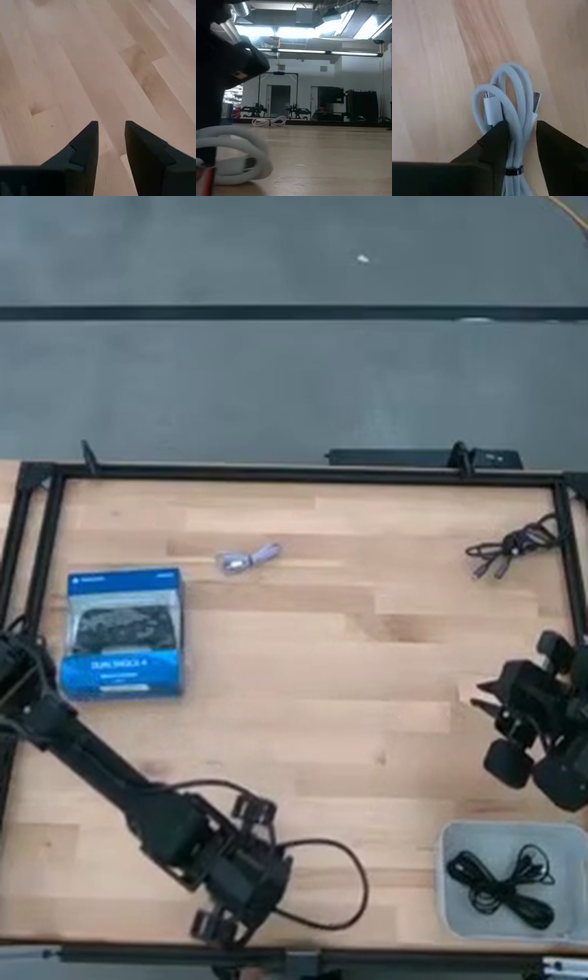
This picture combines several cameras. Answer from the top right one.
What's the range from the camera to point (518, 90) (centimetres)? I'd estimate 9.0 cm.
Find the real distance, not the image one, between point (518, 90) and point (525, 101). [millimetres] Around 7 mm.
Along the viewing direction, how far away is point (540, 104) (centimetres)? 9.3 cm from the camera.
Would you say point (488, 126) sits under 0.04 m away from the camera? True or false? False
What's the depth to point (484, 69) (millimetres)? About 93 mm.
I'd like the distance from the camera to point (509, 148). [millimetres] About 93 mm.
